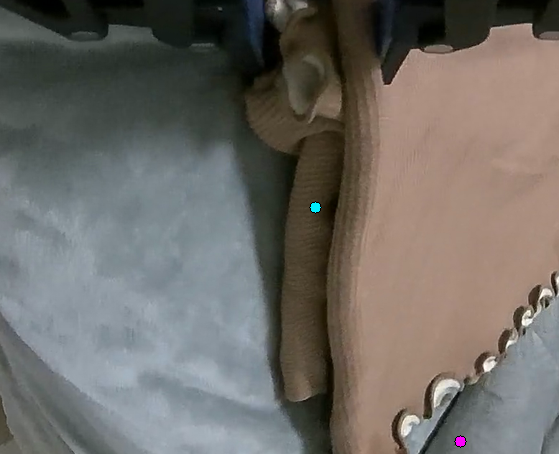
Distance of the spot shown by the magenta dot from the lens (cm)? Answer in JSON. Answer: {"result_cm": 25.6}
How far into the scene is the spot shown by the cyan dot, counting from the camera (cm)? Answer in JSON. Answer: {"result_cm": 14.9}
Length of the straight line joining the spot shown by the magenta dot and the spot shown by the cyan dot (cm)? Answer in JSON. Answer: {"result_cm": 18.1}
